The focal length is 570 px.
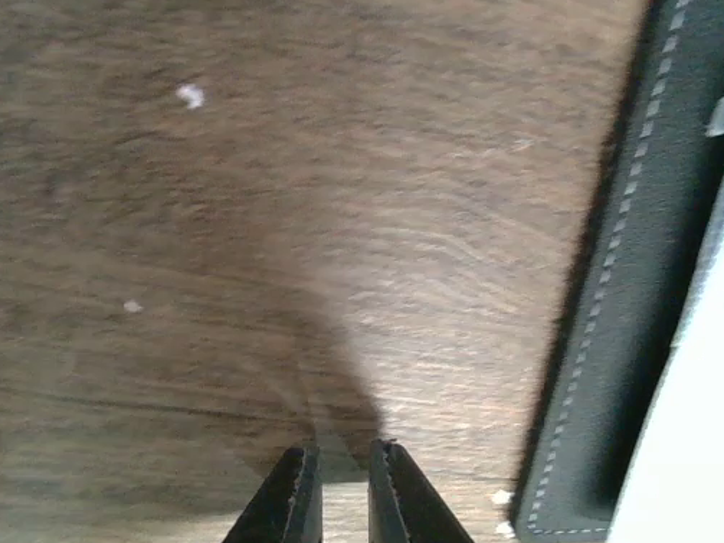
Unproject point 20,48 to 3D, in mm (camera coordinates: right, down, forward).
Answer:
(-39, -26, 63)

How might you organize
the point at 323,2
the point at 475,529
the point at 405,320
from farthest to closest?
the point at 475,529, the point at 405,320, the point at 323,2

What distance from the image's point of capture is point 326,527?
0.102 m

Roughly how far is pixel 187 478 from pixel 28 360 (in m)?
0.031

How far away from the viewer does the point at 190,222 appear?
0.075 meters

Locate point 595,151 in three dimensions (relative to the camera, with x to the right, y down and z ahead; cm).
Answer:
(3.6, -1.8, 8.8)

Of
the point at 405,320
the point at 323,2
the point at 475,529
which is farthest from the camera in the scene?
the point at 475,529

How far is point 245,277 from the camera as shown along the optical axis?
3.15 inches

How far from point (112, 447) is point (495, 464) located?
68mm

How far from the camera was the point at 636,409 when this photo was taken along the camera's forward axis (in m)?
0.105

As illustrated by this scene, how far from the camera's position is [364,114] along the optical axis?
0.076 meters

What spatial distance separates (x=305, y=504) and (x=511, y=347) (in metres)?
0.045

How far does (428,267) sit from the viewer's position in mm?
87

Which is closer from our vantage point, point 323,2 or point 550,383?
point 323,2

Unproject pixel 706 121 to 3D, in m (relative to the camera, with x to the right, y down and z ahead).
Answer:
(0.052, -0.023, 0.086)

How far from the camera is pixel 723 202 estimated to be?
0.280ft

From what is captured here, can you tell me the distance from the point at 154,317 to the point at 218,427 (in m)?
0.021

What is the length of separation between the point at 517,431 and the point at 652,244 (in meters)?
0.041

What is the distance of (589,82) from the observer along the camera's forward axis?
0.083m

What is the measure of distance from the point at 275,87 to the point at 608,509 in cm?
10.3

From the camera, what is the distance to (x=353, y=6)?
7.1 cm

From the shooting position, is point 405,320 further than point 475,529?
No

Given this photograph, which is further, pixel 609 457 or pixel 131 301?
pixel 609 457
